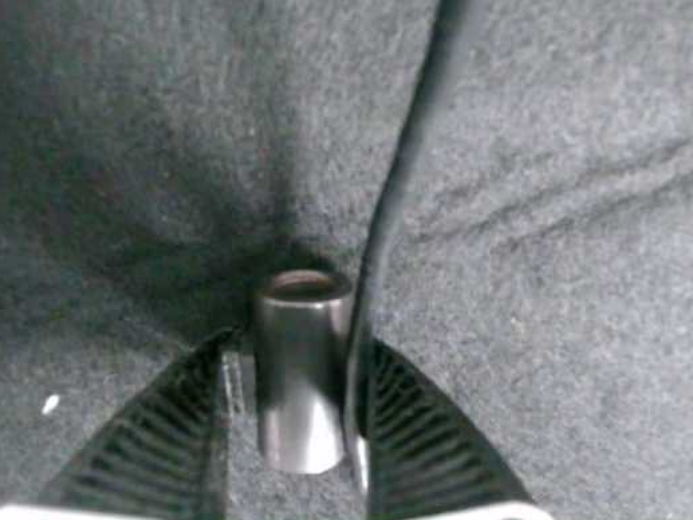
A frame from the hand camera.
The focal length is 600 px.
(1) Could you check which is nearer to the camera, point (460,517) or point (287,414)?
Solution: Point (460,517)
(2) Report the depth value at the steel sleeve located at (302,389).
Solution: 108 mm
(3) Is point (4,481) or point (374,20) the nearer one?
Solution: Point (374,20)
